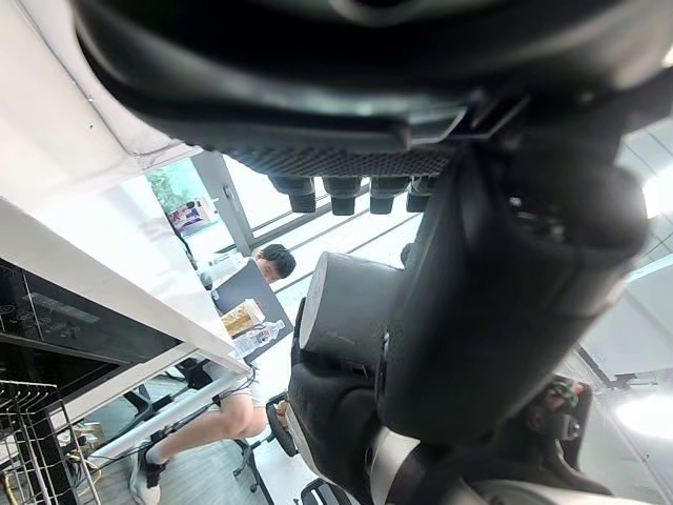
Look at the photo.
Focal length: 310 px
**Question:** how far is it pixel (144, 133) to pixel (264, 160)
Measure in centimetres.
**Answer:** 97.7

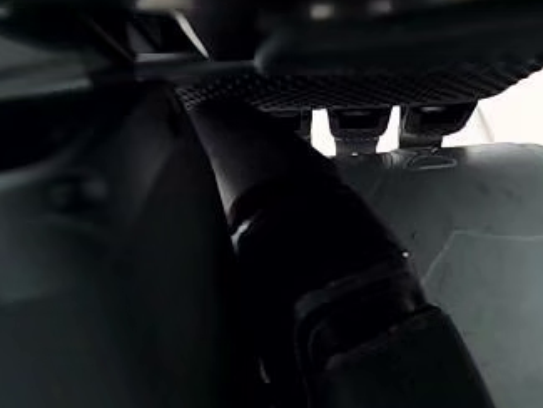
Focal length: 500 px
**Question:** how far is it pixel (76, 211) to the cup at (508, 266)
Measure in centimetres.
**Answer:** 6.9

